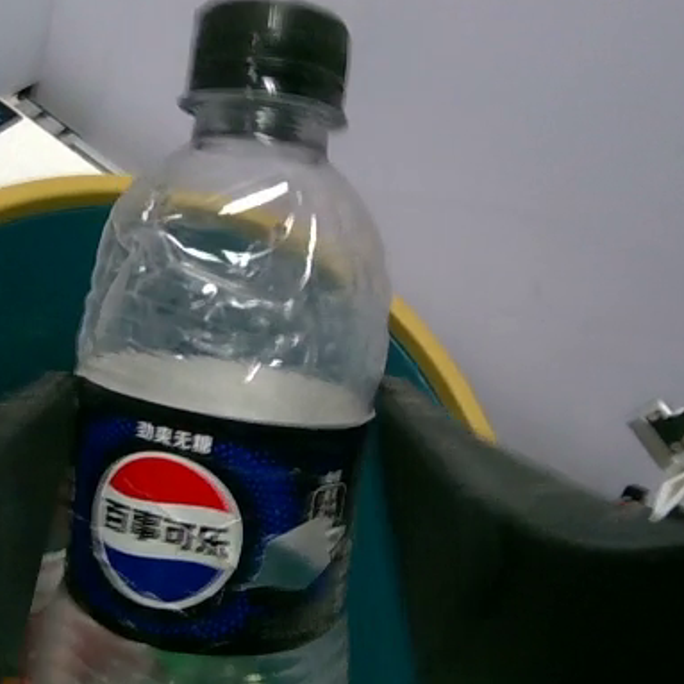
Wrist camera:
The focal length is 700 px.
In the real world, how wide is the blue label at (211, 545)? Measure in centimeters. Just the number.
5.0

From this vantage point, how far off is the blue label at (211, 545)? Measure in centimeters. Just the number.
11.6

